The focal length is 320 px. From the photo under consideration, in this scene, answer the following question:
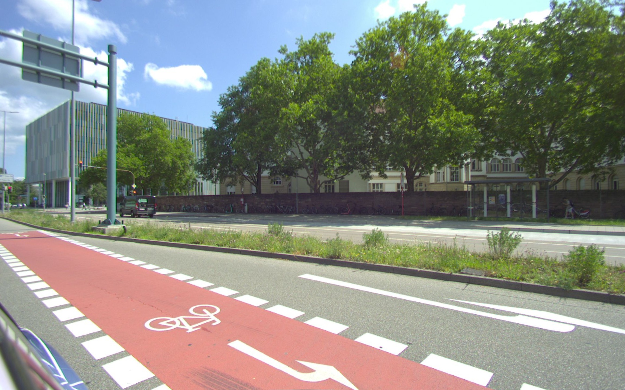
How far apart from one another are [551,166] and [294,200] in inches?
1000

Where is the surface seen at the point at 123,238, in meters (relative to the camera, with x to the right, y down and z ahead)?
(-6.33, 1.49, 11.16)

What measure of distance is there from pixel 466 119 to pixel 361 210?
12790 mm

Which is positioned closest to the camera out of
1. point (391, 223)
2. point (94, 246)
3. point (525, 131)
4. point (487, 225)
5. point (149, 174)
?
point (94, 246)

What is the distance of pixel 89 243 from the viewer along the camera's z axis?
11016 millimetres

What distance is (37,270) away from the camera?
6.77 metres

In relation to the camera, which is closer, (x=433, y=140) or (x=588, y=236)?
(x=588, y=236)

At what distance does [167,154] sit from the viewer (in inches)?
2049

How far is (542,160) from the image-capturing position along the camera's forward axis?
28767mm

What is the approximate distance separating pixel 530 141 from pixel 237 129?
28019 mm

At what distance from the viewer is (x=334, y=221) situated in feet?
79.7

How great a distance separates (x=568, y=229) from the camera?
49.7ft

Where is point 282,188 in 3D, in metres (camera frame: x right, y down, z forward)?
(-4.50, -0.89, 58.91)

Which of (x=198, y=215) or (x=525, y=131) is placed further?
(x=198, y=215)

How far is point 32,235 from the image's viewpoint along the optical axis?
13892 mm

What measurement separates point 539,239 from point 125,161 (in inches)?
2031

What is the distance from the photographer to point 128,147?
49.1 metres

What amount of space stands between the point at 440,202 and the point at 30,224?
29.9 m

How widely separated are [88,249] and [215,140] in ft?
86.9

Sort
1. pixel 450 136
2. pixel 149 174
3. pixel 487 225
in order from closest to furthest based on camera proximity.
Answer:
pixel 487 225
pixel 450 136
pixel 149 174

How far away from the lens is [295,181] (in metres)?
45.0

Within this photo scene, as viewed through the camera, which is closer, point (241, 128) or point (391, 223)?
point (391, 223)

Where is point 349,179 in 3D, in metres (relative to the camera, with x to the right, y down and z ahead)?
(5.69, -1.85, 44.43)
